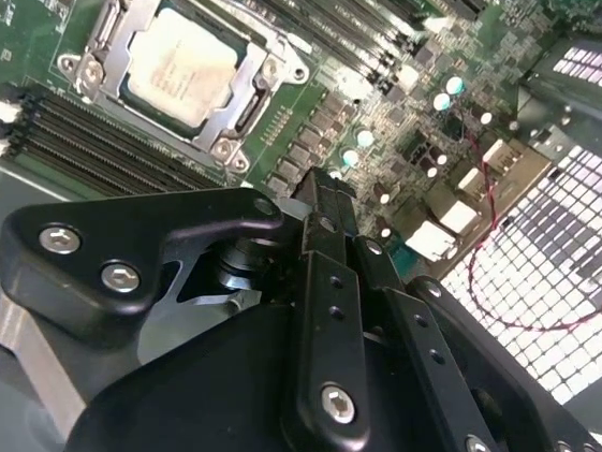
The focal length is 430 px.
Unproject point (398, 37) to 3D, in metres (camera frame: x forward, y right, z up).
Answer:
(0.195, 0.045, 0.087)

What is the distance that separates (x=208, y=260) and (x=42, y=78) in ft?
0.518

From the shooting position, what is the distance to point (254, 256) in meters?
0.108

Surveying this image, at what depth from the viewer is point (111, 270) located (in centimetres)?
6.9

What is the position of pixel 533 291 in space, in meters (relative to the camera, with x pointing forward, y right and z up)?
(0.175, 0.095, -0.027)

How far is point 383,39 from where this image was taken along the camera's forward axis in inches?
7.70

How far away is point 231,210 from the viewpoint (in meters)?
0.101

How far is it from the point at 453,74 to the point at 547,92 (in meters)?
0.044

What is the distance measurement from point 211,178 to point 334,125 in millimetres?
71

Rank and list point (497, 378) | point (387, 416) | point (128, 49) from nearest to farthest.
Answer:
1. point (387, 416)
2. point (497, 378)
3. point (128, 49)

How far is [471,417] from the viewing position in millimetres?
72

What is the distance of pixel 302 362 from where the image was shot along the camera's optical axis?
68 millimetres

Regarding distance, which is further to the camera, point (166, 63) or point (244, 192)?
point (166, 63)

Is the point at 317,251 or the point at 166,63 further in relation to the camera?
the point at 166,63

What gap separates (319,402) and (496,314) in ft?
0.492

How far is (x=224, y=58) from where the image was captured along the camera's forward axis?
0.192m

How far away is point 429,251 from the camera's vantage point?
0.226m

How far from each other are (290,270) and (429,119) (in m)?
0.148

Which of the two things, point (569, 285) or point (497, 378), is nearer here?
point (497, 378)

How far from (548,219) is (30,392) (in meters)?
0.194

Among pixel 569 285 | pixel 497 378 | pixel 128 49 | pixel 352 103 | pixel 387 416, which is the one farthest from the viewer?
pixel 352 103

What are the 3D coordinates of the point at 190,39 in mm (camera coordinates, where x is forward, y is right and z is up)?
(187, -49, 83)

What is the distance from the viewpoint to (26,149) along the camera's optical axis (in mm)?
211
